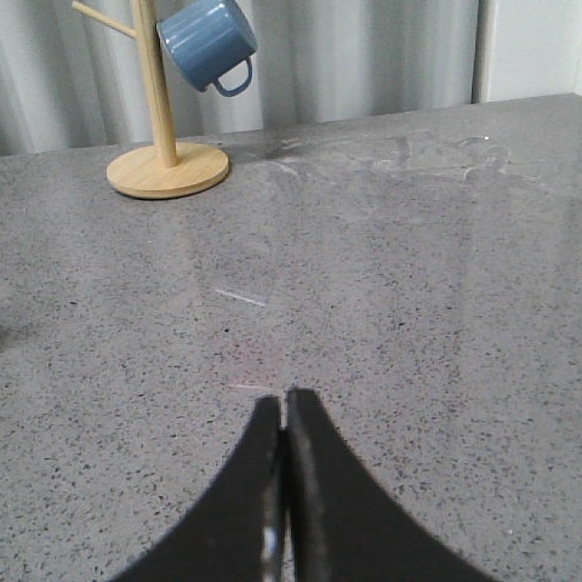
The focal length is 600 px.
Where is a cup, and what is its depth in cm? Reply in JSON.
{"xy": [207, 36], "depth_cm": 52.4}
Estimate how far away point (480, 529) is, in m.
0.259
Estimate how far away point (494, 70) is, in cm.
74.1
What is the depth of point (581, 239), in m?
0.458
